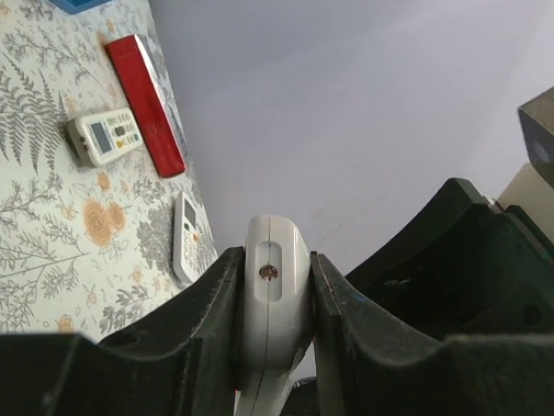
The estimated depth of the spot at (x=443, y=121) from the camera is 78 cm.
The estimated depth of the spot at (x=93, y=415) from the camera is 4 cm.
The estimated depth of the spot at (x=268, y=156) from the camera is 82 cm.
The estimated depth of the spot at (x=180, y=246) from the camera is 56 cm.
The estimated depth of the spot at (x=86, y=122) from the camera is 40 cm.
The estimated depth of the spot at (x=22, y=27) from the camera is 38 cm.
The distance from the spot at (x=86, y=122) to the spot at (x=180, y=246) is 21 cm.
